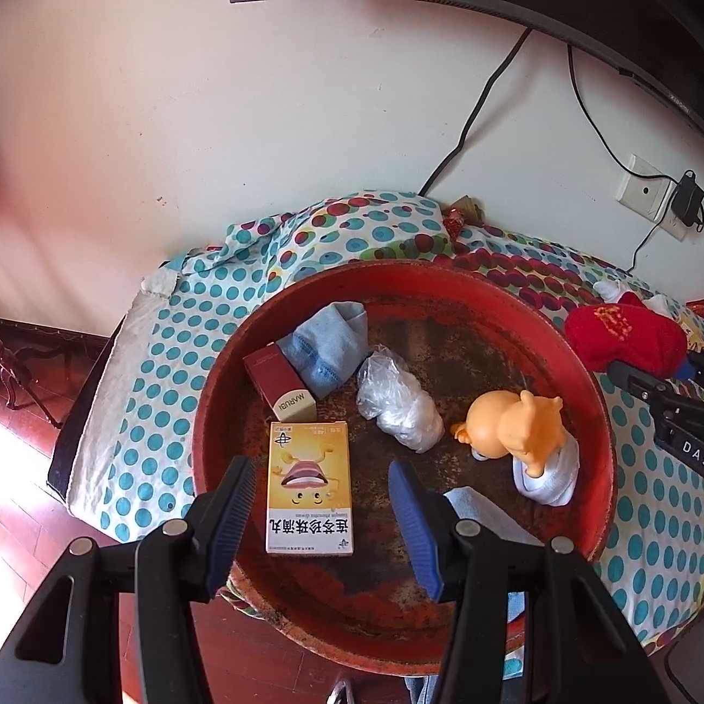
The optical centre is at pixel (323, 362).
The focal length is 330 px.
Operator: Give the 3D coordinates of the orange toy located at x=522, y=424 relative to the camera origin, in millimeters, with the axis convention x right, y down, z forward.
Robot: (118, 29, 168)
